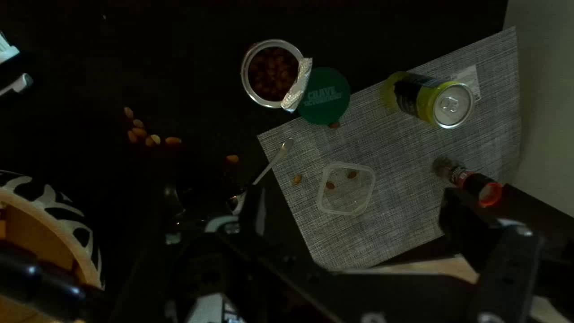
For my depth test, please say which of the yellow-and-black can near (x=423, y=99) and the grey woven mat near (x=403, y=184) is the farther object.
grey woven mat
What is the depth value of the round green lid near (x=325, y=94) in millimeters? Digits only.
489
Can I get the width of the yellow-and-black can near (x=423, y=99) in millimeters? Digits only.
57
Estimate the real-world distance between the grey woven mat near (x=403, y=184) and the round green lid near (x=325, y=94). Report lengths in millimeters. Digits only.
223
